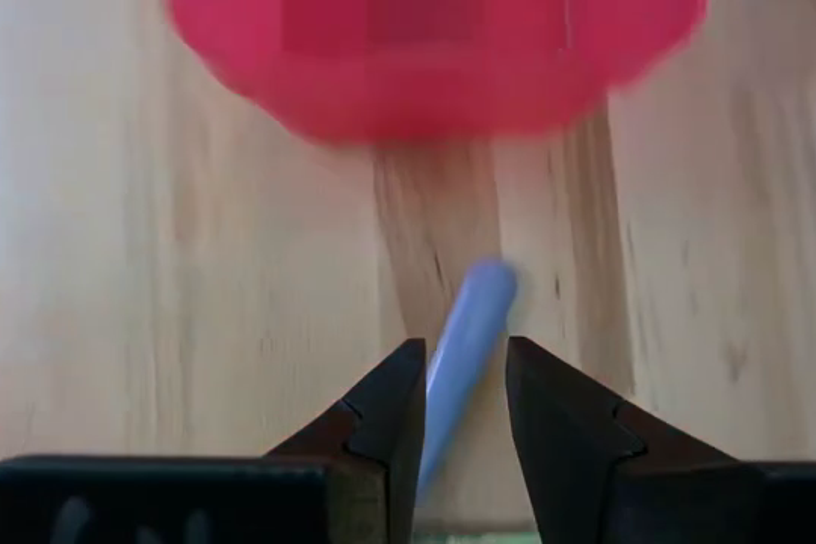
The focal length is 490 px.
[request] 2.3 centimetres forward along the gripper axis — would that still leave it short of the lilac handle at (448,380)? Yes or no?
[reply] yes
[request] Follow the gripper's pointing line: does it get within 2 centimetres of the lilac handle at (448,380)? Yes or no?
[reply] no
